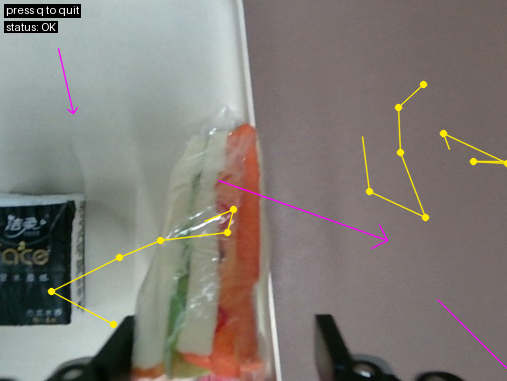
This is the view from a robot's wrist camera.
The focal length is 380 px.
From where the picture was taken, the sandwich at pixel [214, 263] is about fourteen centimetres away.
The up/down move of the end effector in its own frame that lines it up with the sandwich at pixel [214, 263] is three centimetres up.
